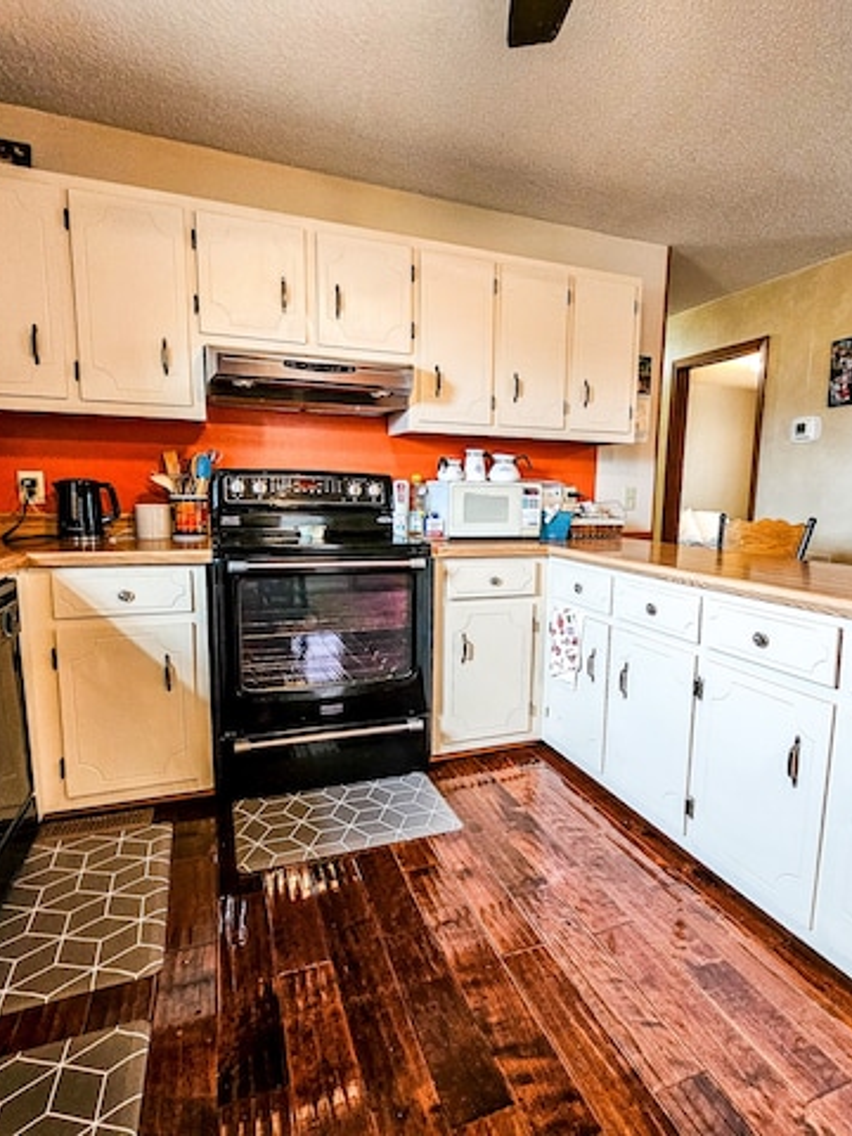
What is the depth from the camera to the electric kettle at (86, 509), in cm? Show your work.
Opposite edges: (55, 509), (120, 509)
True size parallel to the image plane ≈ 24.1 cm
Size in pixels = 120 − 55 = 65 px
Focal length ≈ 610 px
Distance = focal length × true size / size in pixels = 610 × 24.1 / 65 = 226.2 cm
